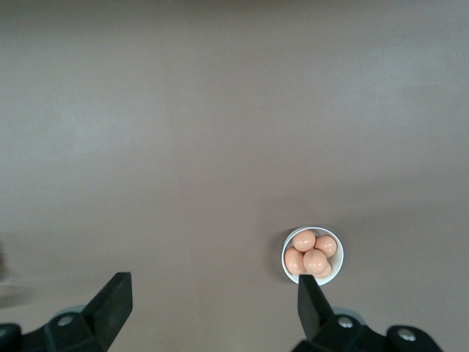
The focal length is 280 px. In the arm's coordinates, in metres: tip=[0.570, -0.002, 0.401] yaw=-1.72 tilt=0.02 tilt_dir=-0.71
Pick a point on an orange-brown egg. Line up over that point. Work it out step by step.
Orange-brown egg: at (294, 257)
Where the gripper would land: (226, 188)
Offset right in the image ≈ 0.126 m
Offset up in the image ≈ -0.127 m
Image right, in the arm's axes = (cos(yaw), sin(yaw)) = (cos(-1.72), sin(-1.72)) = (-0.149, -0.989)
Image up, in the arm's axes = (-sin(yaw), cos(yaw)) = (0.989, -0.149)
Move = offset right * image right + offset up * image up = 0.126 * (-0.149, -0.989) + (-0.127) * (0.989, -0.149) = (-0.144, -0.106) m
Goal = tip + move = (0.570, -0.002) + (-0.144, -0.106) = (0.426, -0.108) m
Distance to move = sqrt((-0.144)^2 + (-0.106)^2) = 0.179 m
Lined up before moving (within 0.02 m)? 0.179 >= 0.02, so no
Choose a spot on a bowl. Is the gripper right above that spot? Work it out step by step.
Bowl: at (335, 260)
Where the gripper would land: (226, 188)
Offset right in the image ≈ 0.206 m
Offset up in the image ≈ -0.136 m
Image right, in the arm's axes = (cos(yaw), sin(yaw)) = (cos(-1.72), sin(-1.72)) = (-0.149, -0.989)
Image up, in the arm's axes = (-sin(yaw), cos(yaw)) = (0.989, -0.149)
Move = offset right * image right + offset up * image up = 0.206 * (-0.149, -0.989) + (-0.136) * (0.989, -0.149) = (-0.165, -0.183) m
Goal = tip + move = (0.570, -0.002) + (-0.165, -0.183) = (0.405, -0.185) m
Distance to move = sqrt((-0.165)^2 + (-0.183)^2) = 0.246 m
Lined up (within 0.02 m)? 0.246 >= 0.02, so no
